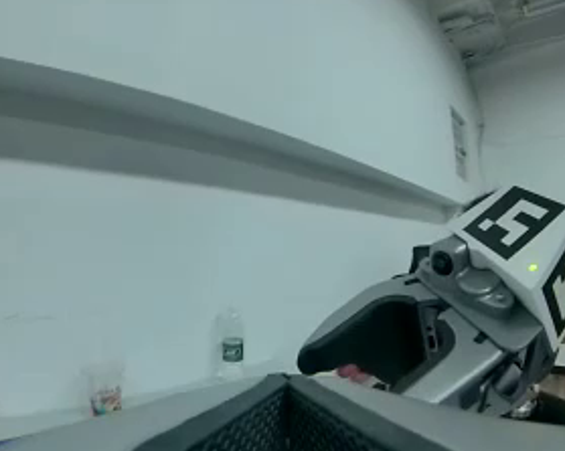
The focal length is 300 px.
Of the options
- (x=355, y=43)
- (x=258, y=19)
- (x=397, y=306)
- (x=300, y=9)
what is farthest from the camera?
(x=355, y=43)

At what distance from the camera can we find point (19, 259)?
54.6cm

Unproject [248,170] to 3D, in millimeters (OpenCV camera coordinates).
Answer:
(-111, -176, 973)

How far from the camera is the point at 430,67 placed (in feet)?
6.095

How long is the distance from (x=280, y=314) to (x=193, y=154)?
0.609m

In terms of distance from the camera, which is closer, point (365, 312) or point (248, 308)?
point (365, 312)

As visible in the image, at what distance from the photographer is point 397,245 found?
1648 millimetres

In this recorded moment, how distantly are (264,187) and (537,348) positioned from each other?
3.030 ft

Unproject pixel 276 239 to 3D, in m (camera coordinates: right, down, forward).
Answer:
(-0.021, 0.049, 1.047)

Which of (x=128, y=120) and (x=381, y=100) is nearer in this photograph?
(x=128, y=120)

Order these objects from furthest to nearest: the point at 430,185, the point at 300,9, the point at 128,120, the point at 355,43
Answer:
1. the point at 430,185
2. the point at 355,43
3. the point at 300,9
4. the point at 128,120

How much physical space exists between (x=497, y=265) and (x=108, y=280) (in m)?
0.766

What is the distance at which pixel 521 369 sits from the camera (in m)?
0.151

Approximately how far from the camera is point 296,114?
916 millimetres

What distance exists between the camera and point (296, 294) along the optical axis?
111.0cm

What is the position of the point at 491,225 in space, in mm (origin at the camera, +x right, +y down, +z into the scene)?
(140, 0, 184)

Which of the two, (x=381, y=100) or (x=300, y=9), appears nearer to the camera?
(x=300, y=9)

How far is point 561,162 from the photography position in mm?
2099

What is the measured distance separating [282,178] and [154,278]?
0.548 metres

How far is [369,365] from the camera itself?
0.241m

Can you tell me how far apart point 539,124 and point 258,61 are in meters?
2.809

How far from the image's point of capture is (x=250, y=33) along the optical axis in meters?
0.805

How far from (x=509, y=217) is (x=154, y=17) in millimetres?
789
